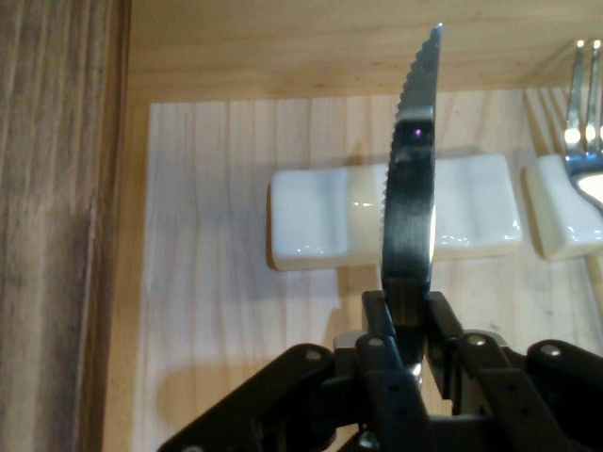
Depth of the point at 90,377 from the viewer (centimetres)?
approx. 15 centimetres
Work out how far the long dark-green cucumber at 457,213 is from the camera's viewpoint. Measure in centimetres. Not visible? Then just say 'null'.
null
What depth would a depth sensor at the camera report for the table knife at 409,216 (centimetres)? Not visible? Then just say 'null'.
approx. 17 centimetres
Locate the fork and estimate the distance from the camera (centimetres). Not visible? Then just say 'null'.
584,141, 25 centimetres
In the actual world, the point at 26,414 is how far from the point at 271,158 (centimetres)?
approx. 16 centimetres
